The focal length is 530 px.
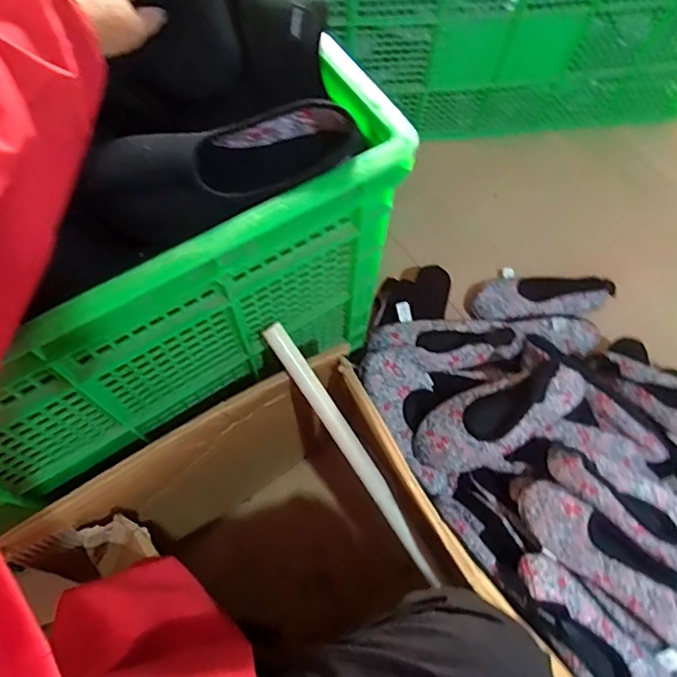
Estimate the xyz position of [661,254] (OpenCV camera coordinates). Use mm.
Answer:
(713, -185, 1162)

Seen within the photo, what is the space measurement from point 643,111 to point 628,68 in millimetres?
158

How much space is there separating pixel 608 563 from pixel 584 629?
0.088 meters

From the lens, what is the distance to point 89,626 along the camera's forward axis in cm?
48.8

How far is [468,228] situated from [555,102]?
0.332 metres

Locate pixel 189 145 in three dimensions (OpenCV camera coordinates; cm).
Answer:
(-12.5, -16.2, 44.2)

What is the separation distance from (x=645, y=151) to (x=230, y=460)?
3.612 feet

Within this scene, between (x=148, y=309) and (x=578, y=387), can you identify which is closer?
(x=148, y=309)

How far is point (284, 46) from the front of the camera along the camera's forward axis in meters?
0.494

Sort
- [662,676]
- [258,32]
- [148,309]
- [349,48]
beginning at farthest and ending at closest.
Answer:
1. [349,48]
2. [662,676]
3. [258,32]
4. [148,309]

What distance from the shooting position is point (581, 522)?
69.2cm

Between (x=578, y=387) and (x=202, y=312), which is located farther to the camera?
(x=578, y=387)

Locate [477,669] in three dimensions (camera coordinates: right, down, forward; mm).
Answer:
(107, 255, 405)

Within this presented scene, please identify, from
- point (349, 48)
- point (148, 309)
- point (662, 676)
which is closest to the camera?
point (148, 309)

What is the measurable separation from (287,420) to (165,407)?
10.18 inches

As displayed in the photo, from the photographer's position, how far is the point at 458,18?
927 mm

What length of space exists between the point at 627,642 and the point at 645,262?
2.700ft

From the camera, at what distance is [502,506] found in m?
0.771

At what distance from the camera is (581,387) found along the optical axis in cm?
76.0

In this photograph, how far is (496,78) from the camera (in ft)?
3.447

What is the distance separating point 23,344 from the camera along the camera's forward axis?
0.381m

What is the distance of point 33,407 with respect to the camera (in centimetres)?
47.1

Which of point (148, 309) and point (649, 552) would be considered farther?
point (649, 552)
